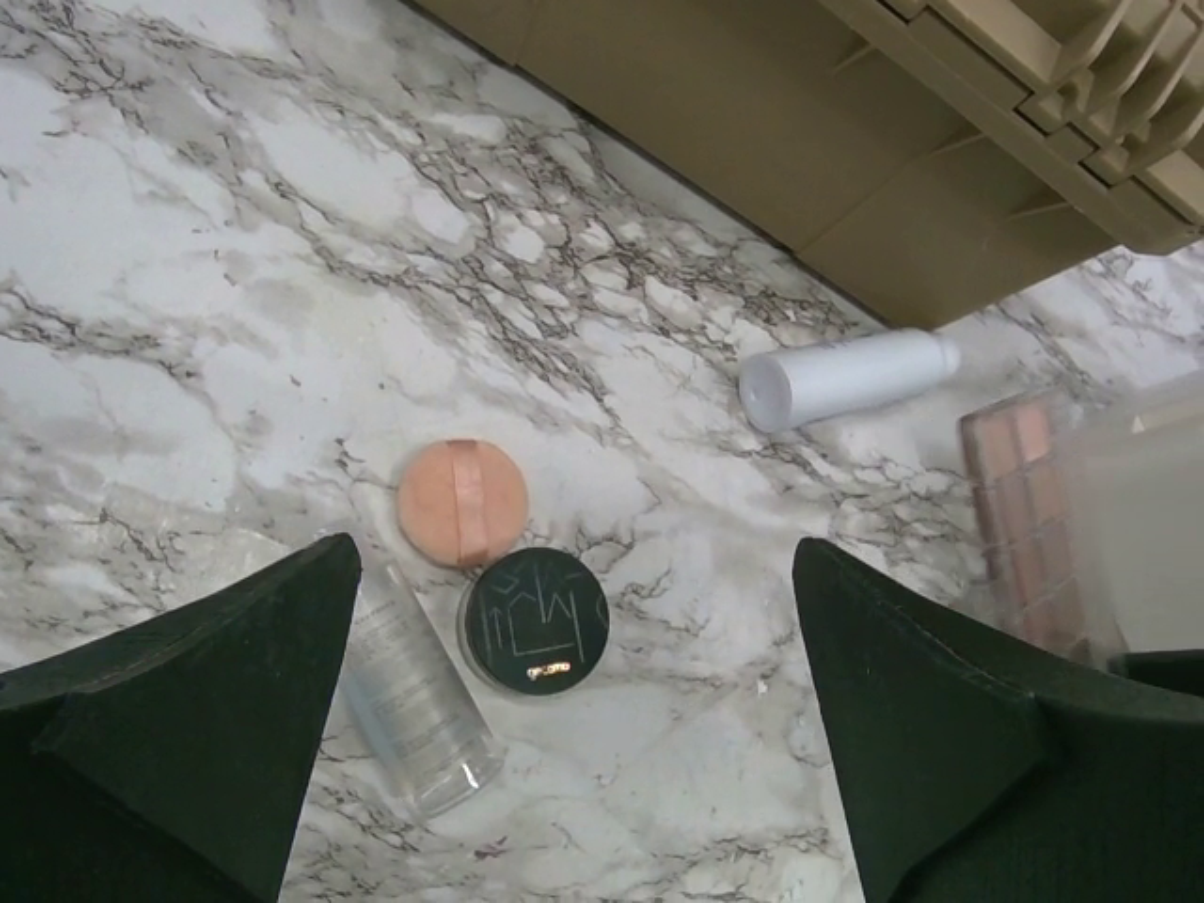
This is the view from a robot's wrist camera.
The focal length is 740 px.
Measured across, the black compact comes to 6.4 cm.
Straight-line distance, the black compact seen at (533, 612) to the tan case seen at (943, 151): 28.9 cm.
